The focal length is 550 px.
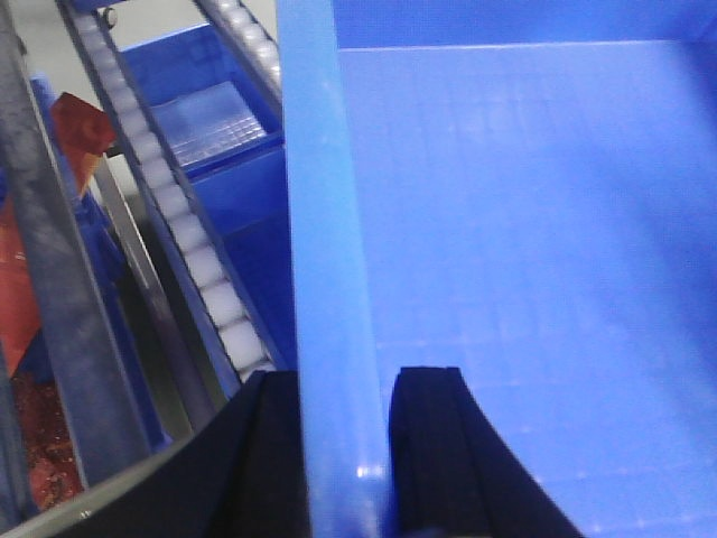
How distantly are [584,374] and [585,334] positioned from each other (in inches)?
0.77

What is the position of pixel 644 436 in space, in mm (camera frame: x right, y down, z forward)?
(138, 89, 256)

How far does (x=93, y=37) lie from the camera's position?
62.2 cm

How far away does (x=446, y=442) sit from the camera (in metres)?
0.09

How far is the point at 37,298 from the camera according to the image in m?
0.36

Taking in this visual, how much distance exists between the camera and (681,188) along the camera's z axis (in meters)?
0.32

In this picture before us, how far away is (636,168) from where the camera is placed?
317 mm

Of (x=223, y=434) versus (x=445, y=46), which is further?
(x=445, y=46)

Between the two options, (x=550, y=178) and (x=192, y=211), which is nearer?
(x=550, y=178)

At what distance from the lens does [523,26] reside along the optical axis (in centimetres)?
34.9

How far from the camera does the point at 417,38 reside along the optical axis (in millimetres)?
344

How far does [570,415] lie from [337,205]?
0.19 meters

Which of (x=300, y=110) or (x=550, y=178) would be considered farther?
(x=550, y=178)

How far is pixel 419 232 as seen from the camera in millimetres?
288

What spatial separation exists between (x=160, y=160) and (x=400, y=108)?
276mm

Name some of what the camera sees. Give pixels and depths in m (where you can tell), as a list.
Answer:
- red packet (80, 128)
- blue bin (316, 169): 0.129 m
- roller track (191, 241): 0.443 m

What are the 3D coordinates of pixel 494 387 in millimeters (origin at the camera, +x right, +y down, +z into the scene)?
(70, 67, 259)

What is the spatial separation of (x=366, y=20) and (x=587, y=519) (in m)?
0.28
